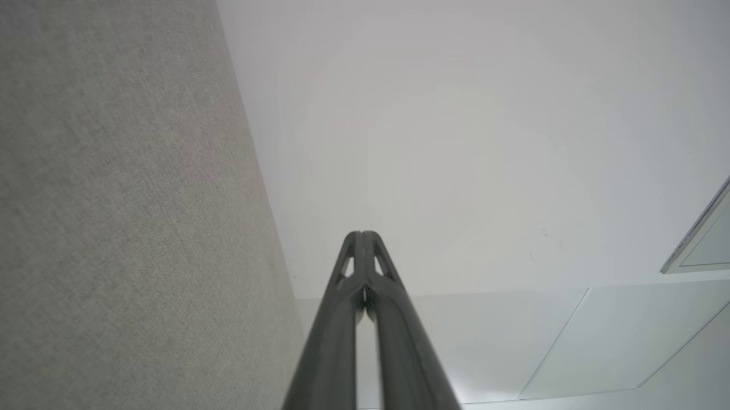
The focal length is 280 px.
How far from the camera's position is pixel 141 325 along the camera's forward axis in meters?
0.180

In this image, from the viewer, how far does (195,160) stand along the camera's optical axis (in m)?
0.252

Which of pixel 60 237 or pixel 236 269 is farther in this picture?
pixel 236 269

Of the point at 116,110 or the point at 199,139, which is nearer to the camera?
the point at 116,110

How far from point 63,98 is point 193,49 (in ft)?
0.498

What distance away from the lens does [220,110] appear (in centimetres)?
30.5

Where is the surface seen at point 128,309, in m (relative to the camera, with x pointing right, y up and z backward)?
(-0.148, -0.072, -0.171)

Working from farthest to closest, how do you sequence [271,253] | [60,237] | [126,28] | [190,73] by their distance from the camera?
[271,253]
[190,73]
[126,28]
[60,237]

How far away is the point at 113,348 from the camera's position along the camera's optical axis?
6.26 inches

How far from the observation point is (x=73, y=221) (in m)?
0.141

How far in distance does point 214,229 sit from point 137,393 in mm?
140

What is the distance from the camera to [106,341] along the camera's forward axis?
155mm

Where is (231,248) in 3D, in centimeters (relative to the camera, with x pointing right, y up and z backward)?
(-14.3, -5.7, -30.2)

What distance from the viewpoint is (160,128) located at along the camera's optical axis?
20.9cm

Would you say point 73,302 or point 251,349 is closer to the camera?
point 73,302

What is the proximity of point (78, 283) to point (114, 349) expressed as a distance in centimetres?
4.9

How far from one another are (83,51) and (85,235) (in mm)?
105

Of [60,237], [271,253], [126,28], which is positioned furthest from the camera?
[271,253]

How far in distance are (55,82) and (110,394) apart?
0.587ft

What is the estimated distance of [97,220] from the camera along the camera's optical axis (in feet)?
0.507

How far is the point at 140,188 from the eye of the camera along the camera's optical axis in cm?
18.6

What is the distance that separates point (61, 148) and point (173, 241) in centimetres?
9.9

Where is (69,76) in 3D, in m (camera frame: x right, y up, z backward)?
(-0.158, 0.065, -0.141)
